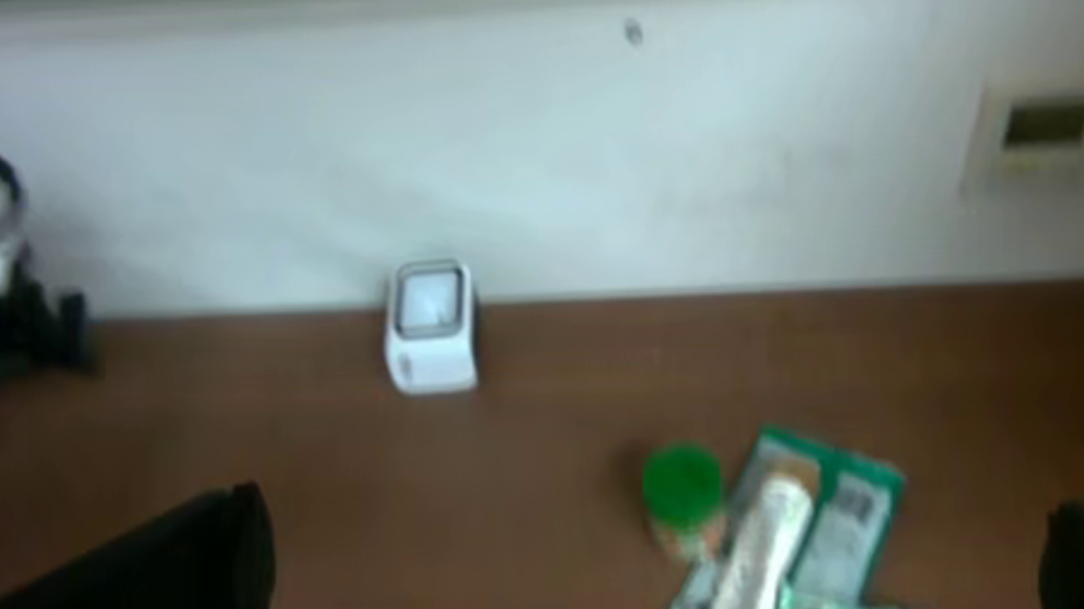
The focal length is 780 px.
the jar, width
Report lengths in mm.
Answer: ~62 millimeters
